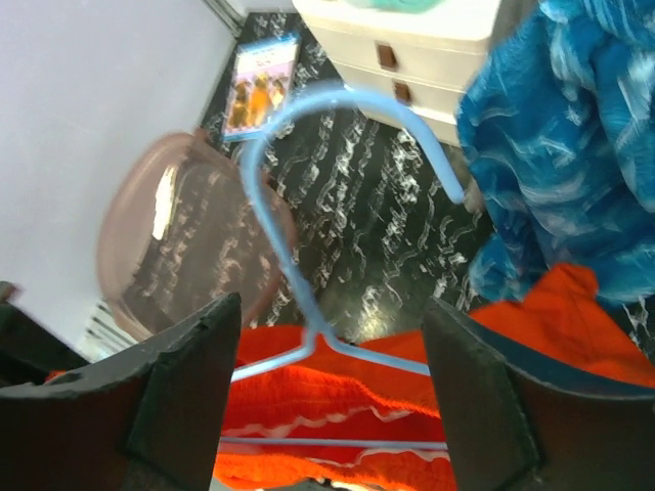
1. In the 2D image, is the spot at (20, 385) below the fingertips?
yes
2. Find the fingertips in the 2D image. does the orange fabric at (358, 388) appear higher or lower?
lower
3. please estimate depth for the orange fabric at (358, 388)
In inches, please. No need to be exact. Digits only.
10
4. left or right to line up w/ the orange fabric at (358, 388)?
right
